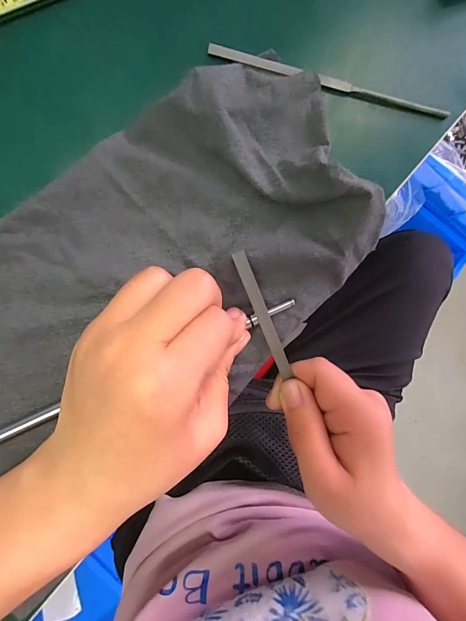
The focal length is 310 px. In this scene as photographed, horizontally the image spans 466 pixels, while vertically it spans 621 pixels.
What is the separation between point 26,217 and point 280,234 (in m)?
0.127

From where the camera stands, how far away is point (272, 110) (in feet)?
0.534

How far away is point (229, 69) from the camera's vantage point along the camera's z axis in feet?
0.522

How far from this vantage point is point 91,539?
0.433 feet

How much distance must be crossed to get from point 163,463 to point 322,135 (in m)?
0.180

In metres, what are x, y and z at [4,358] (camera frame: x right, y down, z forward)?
(-0.118, 0.025, 0.161)

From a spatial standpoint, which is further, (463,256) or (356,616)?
(463,256)

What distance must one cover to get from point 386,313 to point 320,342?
0.097 meters

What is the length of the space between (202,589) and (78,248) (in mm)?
246

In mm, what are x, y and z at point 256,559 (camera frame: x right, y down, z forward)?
(18, 189, 237)

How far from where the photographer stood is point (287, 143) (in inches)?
6.77

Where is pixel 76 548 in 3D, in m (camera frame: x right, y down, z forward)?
(-0.065, 0.099, 0.130)

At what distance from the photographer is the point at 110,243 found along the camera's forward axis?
163 millimetres

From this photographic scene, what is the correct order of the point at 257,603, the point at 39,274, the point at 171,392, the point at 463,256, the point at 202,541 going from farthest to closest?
the point at 463,256 > the point at 202,541 > the point at 257,603 > the point at 39,274 > the point at 171,392

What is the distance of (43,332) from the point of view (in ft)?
0.535

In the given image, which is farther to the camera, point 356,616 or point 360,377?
point 360,377

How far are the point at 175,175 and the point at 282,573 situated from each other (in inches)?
11.08

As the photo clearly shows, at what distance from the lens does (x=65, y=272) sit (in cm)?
16.0

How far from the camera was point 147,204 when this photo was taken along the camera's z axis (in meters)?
0.165

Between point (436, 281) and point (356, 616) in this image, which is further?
point (436, 281)

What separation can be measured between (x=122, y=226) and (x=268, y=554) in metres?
0.257

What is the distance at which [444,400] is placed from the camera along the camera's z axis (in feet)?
4.305

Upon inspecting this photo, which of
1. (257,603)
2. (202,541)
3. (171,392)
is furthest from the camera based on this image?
(202,541)
